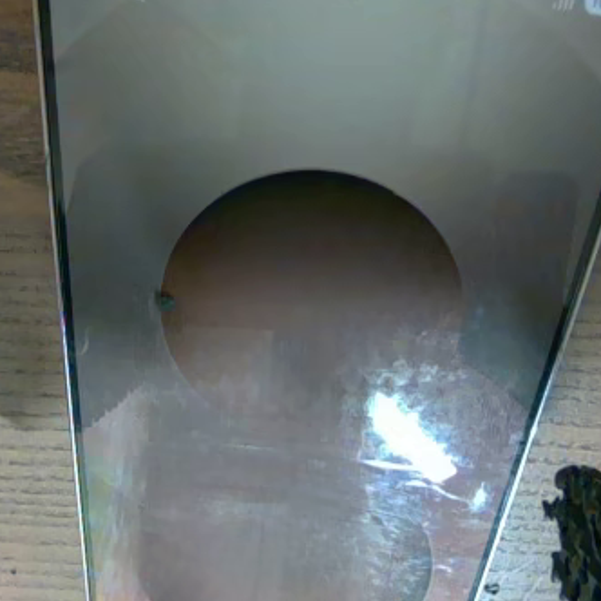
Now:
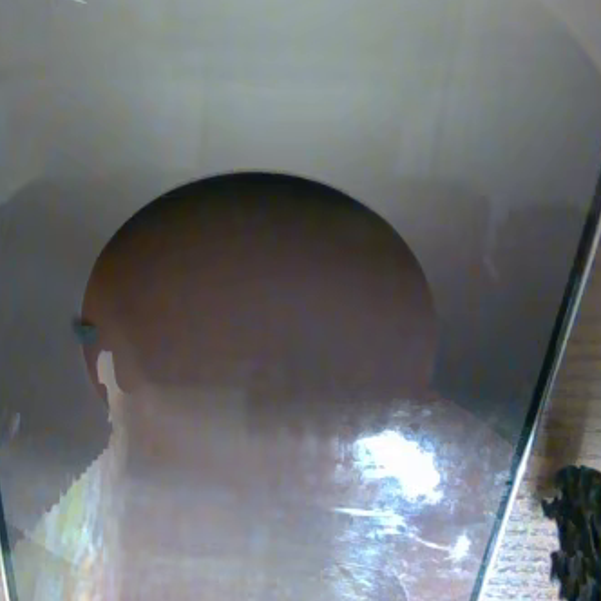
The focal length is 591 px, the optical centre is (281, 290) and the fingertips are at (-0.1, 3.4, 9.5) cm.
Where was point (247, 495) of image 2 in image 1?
[292, 445]
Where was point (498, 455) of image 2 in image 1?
[513, 417]
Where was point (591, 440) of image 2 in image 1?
[596, 411]
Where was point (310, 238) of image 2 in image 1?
[355, 226]
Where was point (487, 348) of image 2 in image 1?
[505, 325]
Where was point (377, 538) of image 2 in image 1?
[405, 489]
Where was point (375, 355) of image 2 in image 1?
[407, 329]
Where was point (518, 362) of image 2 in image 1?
[532, 338]
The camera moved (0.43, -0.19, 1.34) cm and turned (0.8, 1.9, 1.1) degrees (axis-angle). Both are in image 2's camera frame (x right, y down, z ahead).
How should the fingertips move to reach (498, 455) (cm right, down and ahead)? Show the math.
Match in image 1: (513, 417)
Lens distortion: small
Corrected for the turn = (513, 417) rotated by (-0.8, -1.9, -1.1) degrees = (494, 420)
Shift in y = 420 - 455 = -35 px
Pixels from centre = 420 - 290 = 130 px
Depth = (focal length * move down - pixels from centre * move ahead) / shift = (591 * (-0.19) - 130 * 1.34) / (-35) = (-112.29 - 174.2) / (-35) = -286.49 / (-35) = 8.2 cm
Right of the camera = (x - centre x) * depth / focal length = (498 - 281) * 8.2 / 591 = 3.0 cm
Down from the camera = (y - centre y) * depth / focal length = (455 - 290) * 8.2 / 591 = 2.3 cm
From the fingertips = (right, down, depth) - fingertips = (3.0, 2.3, 8.2) - (-0.1, 3.4, 9.5) = (3.1, -1.1, -1.3) cm
If I closed now, would that point be between the fingertips? maybe
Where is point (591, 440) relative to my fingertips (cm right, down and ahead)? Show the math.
Match in image 1: (596, 411)
Lens distortion: small
Corrected for the turn = (596, 411) rotated by (-0.8, -1.9, -1.1) degrees = (574, 412)
Shift in y = 412 - 440 = -28 px
Pixels from centre = 412 - 290 = 122 px
Depth = (focal length * move down - pixels from centre * move ahead) / shift = (591 * (-0.19) - 122 * 1.34) / (-28) = (-112.29 - 163.48) / (-28) = -275.77 / (-28) = 9.8 cm
Right of the camera = (x - centre x) * depth / focal length = (591 - 281) * 9.8 / 591 = 5.1 cm
Down from the camera = (y - centre y) * depth / focal length = (440 - 290) * 9.8 / 591 = 2.5 cm
From the fingertips = (right, down, depth) - fingertips = (5.1, 2.5, 9.8) - (-0.1, 3.4, 9.5) = (5.2, -0.9, 0.3) cm
If I closed now, would that point be between the fingertips? no
